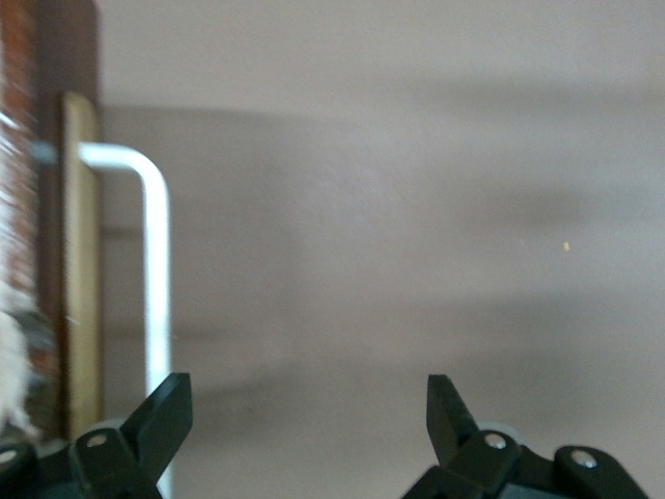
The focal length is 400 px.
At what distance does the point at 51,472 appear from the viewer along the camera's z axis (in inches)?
4.04

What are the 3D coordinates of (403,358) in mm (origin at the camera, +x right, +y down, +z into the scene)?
(56, 86, 331)

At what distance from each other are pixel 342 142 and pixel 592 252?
0.252 metres

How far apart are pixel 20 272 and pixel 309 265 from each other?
0.182 metres

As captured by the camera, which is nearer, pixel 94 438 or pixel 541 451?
pixel 94 438

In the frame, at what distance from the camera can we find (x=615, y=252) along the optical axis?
37.4cm

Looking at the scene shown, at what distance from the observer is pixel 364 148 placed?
331mm

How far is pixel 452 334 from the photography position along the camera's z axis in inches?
13.40

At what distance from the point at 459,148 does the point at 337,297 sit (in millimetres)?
167

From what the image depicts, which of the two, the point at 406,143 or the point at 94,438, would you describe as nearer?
the point at 94,438

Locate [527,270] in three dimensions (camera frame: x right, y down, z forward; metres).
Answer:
(0.170, 0.015, 0.356)

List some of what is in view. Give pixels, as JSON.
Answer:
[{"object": "handle", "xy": [156, 260]}]

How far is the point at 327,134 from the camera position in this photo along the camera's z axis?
32.6cm

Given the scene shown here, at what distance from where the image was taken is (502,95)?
0.357 meters

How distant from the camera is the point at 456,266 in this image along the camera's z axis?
1.126ft

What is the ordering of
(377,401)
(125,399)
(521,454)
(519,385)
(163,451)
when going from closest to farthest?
(521,454)
(163,451)
(125,399)
(377,401)
(519,385)

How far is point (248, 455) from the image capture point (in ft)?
1.002

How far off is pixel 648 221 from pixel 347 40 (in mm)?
329
